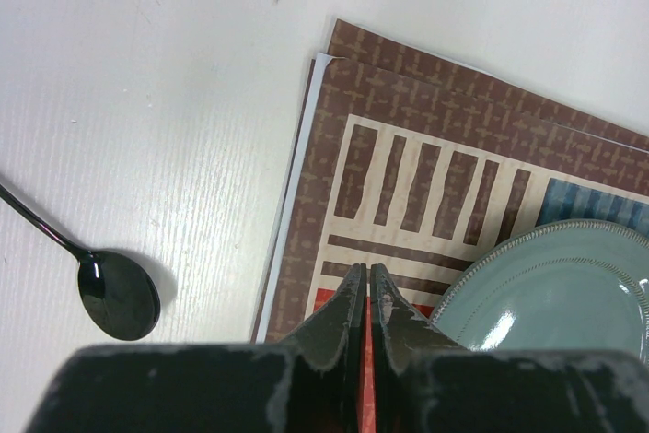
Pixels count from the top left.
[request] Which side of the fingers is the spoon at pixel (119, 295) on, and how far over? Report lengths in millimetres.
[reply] 137 millimetres left
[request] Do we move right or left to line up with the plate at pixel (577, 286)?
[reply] right
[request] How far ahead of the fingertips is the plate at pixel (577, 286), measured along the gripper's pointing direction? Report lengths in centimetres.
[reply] around 5.9 centimetres
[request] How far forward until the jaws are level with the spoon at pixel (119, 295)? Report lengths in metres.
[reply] around 0.027 metres
